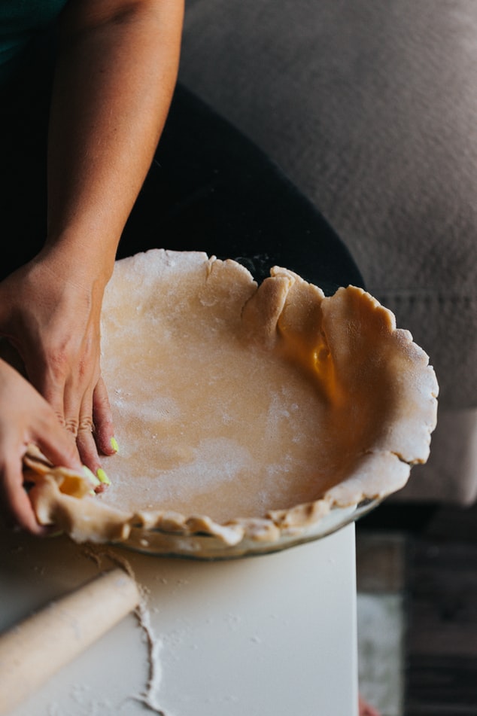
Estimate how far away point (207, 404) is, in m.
0.72
